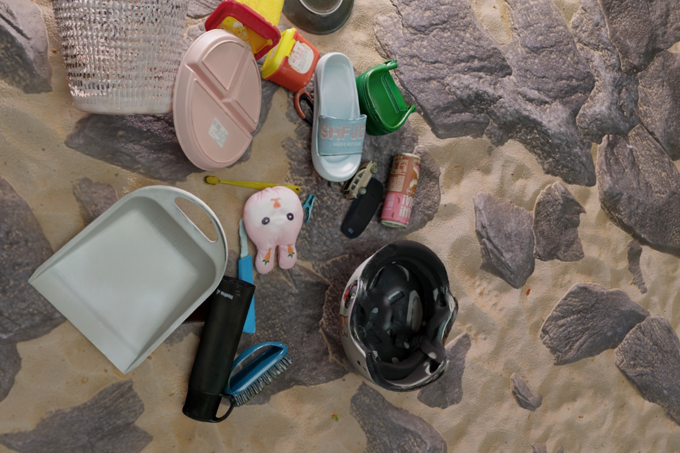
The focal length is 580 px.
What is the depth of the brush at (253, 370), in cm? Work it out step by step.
Edge pixels: (224, 395), (285, 345)
Physical size across the view ≈ 14.1 cm
Size in pixels = √((285 - 224)² + (395 - 345)²) = 79 px
Distance = focal length · physical size / size in pixels = 580 · 14.1 / 79 = 103.5 cm
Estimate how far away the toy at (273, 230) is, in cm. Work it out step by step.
Edge pixels: (267, 187), (267, 273)
Physical size across the view ≈ 15.8 cm
Size in pixels = 273 - 187 = 86 px
Distance = focal length · physical size / size in pixels = 580 · 15.8 / 86 = 106.6 cm
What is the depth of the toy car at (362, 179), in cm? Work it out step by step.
Edge pixels: (376, 163), (346, 199)
Physical size across the view ≈ 9.2 cm
Size in pixels = √((376 - 346)² + (199 - 163)²) = 47 px
Distance = focal length · physical size / size in pixels = 580 · 9.2 / 47 = 113.5 cm
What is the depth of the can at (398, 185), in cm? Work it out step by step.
Edge pixels: (408, 153), (393, 227)
Physical size across the view ≈ 15.5 cm
Size in pixels = √((408 - 393)² + (227 - 153)²) = 76 px
Distance = focal length · physical size / size in pixels = 580 · 15.5 / 76 = 118.3 cm
